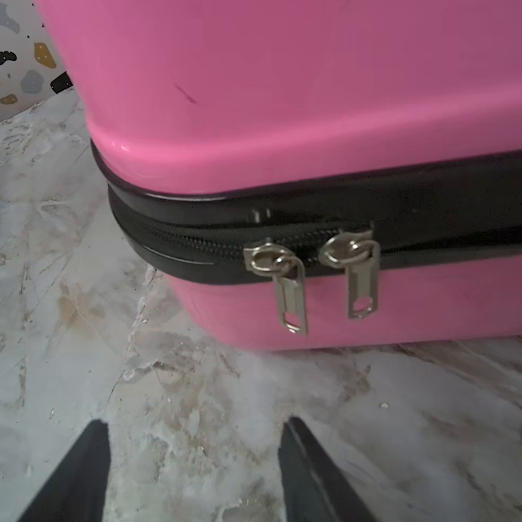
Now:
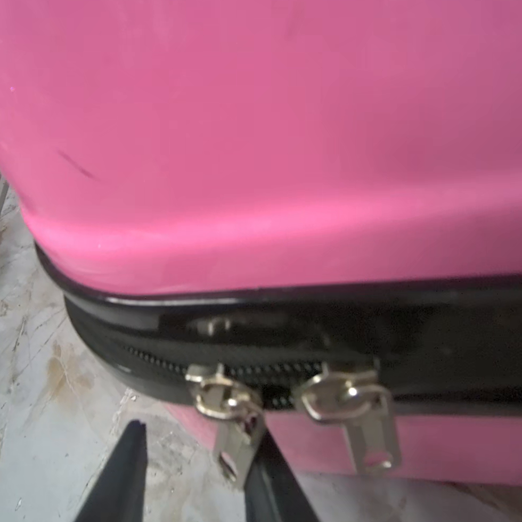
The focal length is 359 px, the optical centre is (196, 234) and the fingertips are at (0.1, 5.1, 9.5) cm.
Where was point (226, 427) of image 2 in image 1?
[276, 279]
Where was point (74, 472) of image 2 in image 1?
[99, 383]
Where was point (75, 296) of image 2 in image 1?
[146, 203]
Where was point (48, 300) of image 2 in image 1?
[47, 247]
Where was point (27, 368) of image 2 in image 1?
[38, 307]
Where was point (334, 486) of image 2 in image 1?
[317, 364]
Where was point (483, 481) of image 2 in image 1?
[428, 338]
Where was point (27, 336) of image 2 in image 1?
[32, 281]
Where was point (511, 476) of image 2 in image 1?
[447, 331]
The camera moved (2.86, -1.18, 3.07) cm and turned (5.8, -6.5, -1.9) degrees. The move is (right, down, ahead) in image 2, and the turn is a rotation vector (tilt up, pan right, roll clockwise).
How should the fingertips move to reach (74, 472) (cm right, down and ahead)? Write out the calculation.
Match in image 1: (99, 383)
Lens distortion: small
Without the rotation = (99, 383) rotated by (-5.8, 6.5, 1.9) degrees = (132, 420)
Shift in x = 132 - 74 = 58 px
Pixels from centre = 132 - 196 = -64 px
Depth = (focal length * move right - pixels from centre * move ahead) / shift = (359 * 2.86 - (-64) * 3.07) / 58 = (1026.74 - (-196.48)) / 58 = 1223.22 / 58 = 21.1 cm
Right of the camera: about -7.2 cm
Down from the camera: about 13.1 cm
Offset = (right, down, depth) - fingertips = (-7.2, 13.1, 21.1) - (0.1, 5.1, 9.5) = (-7.3, 8.0, 11.6) cm
Between the fingers? no
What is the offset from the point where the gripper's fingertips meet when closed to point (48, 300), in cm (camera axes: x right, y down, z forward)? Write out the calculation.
Match in image 1: (47, 247)
Lens distortion: small
Without the rotation = (47, 247) rotated by (-5.8, 6.5, 1.9) degrees = (91, 278)
Shift in x = 91 - 48 = 43 px
Pixels from centre = 91 - 196 = -105 px
Depth = (focal length * move right - pixels from centre * move ahead) / shift = (359 * 2.86 - (-105) * 3.07) / 43 = (1026.74 - (-322.35)) / 43 = 1349.09 / 43 = 31.4 cm
Right of the camera: about -13.0 cm
Down from the camera: about 5.4 cm
Offset = (right, down, depth) - fingertips = (-13.0, 5.4, 31.4) - (0.1, 5.1, 9.5) = (-13.1, 0.3, 21.9) cm
Between the fingers? no
